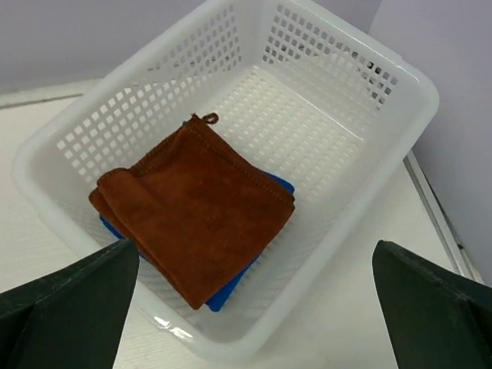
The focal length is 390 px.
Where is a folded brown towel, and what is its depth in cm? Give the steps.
Location: (200, 205)
Edge pixels: (145, 259), (242, 157)
Apparent size = sqrt((242 - 145)^2 + (259 - 157)^2) = 141 px
Physical size: about 13.5 cm
Distance from the camera = focal length * physical size / apparent size = 390 * 13.5 / 141 = 37.3 cm
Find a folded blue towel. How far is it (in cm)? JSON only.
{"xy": [229, 290], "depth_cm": 35.2}
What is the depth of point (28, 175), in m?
0.33
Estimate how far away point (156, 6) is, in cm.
44.8
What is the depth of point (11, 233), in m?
0.41
